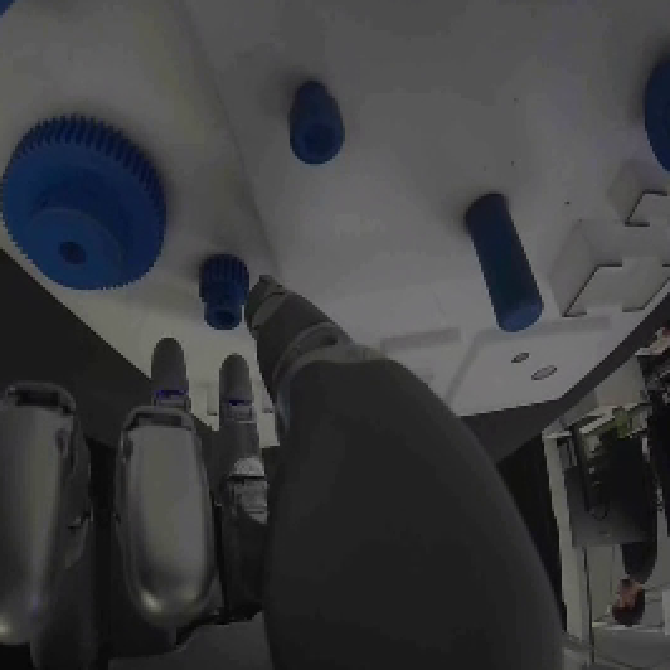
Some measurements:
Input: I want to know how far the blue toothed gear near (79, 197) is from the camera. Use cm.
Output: 8.3
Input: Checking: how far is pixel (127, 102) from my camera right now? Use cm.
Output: 8.2
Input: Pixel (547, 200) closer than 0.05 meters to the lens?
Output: no
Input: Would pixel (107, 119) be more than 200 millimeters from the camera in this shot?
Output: no
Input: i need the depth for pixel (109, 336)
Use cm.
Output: 16.4
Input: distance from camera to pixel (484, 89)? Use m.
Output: 0.084
